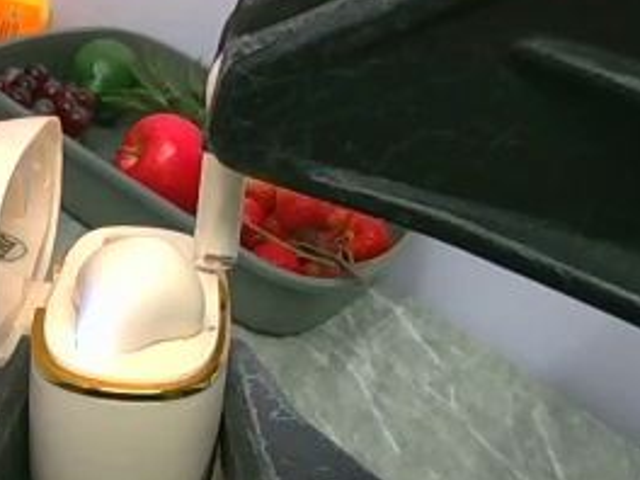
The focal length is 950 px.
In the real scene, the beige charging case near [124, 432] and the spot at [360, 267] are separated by 56.1 cm, point to point.
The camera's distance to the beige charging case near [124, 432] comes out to 9.9 cm.
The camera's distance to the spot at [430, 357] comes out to 73.2 cm.
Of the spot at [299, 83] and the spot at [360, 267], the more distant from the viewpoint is the spot at [360, 267].
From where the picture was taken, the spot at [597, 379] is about 80.5 cm away.
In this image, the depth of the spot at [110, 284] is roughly 10.4 cm.
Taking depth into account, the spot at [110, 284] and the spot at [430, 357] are 64.2 cm apart.
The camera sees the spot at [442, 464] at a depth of 62.7 cm.
